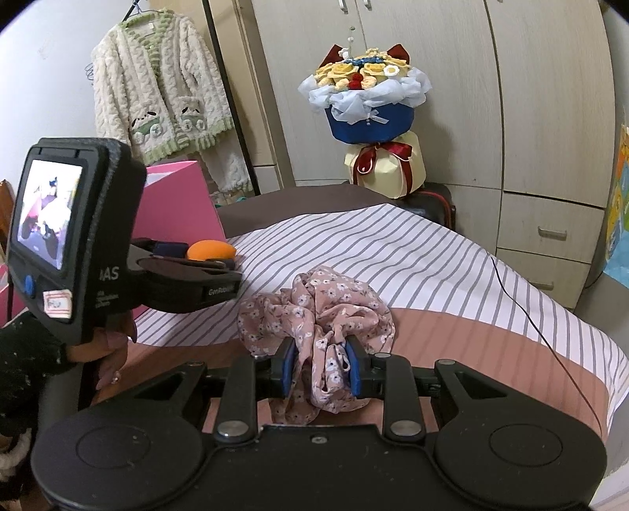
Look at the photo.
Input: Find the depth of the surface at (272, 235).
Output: Roughly 12.4in.
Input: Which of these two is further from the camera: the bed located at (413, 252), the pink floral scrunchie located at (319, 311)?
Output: The bed.
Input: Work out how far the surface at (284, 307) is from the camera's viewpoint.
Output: Roughly 5.6in.
